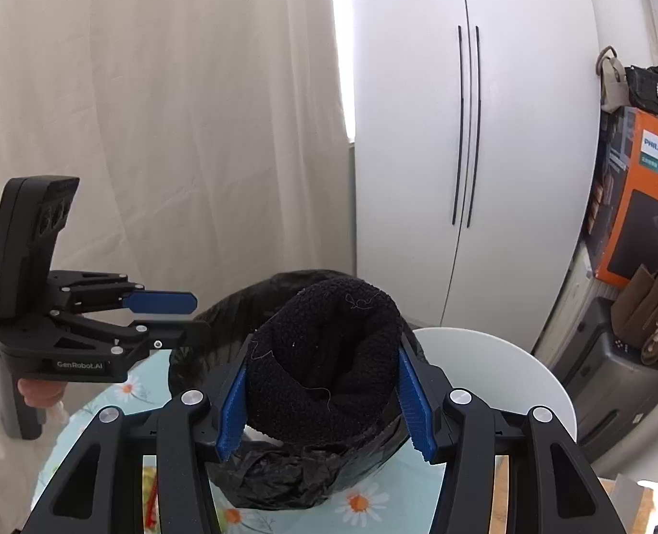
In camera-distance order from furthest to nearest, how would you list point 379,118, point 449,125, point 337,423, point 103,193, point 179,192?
point 379,118 → point 449,125 → point 179,192 → point 103,193 → point 337,423

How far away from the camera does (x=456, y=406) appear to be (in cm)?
6.8

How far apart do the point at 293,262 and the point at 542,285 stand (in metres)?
1.02

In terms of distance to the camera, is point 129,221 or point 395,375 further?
point 129,221

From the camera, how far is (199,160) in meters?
0.68

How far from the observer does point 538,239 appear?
921mm

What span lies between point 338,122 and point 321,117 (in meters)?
0.12

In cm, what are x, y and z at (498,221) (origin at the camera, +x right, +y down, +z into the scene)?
(65.4, -17.5, 100.2)

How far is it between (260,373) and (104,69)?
0.71 meters

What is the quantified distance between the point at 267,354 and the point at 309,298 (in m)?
0.03

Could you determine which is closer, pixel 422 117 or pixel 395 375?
pixel 395 375

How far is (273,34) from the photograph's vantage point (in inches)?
27.31

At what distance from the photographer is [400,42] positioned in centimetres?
85.5

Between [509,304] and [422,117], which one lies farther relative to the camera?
[509,304]

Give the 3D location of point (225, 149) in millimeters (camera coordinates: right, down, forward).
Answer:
(-282, -321, 730)

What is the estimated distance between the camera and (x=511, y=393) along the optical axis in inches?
13.74

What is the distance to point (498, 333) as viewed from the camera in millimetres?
1218

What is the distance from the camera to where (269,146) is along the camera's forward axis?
0.85m

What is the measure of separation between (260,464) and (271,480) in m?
0.01

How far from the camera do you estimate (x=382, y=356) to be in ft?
0.33

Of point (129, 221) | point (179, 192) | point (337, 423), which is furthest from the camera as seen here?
point (179, 192)

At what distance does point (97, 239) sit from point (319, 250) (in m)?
0.87

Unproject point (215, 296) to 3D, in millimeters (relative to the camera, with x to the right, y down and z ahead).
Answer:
(-343, 90, 846)
